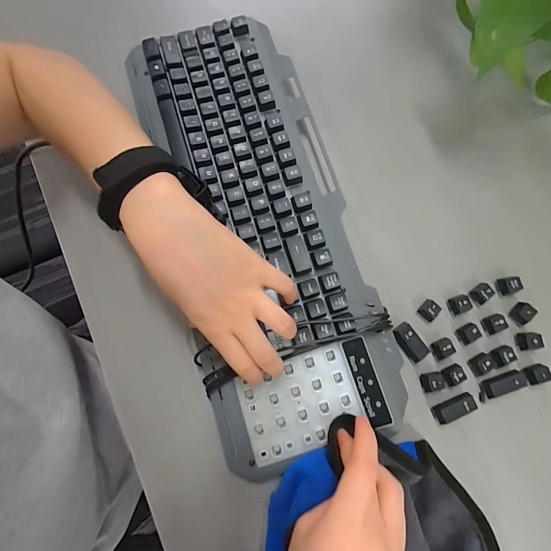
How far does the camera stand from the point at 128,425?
10.48 inches

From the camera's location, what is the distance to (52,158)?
12.27 inches

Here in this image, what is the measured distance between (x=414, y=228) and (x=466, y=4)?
0.748 feet

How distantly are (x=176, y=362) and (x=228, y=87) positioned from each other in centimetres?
27.2

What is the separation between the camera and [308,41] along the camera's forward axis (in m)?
0.597

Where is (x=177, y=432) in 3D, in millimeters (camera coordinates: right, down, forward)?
(-84, 135, 263)

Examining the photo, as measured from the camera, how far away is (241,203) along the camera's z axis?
28.5 centimetres

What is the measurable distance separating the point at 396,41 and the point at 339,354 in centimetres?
39.7

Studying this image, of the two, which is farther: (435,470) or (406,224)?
(406,224)

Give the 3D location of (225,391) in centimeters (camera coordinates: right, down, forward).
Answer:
(-4.3, 9.9, 26.0)

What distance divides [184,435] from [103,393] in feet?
0.360

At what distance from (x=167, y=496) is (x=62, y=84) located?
33.1 centimetres

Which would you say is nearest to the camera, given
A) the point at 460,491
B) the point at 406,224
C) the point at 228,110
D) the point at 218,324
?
the point at 218,324

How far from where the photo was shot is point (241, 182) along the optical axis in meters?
0.291

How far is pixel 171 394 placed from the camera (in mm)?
272

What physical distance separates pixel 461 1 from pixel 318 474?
40.1 centimetres

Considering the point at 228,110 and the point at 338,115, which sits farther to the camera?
the point at 338,115

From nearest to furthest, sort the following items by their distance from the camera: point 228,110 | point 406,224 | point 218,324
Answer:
point 218,324
point 228,110
point 406,224

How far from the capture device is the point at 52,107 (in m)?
0.224

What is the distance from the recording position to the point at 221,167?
0.290m

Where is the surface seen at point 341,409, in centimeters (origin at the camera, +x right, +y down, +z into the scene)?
(5.5, 11.2, 25.5)

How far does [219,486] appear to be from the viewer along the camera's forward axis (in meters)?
0.257

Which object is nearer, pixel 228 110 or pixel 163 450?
pixel 163 450
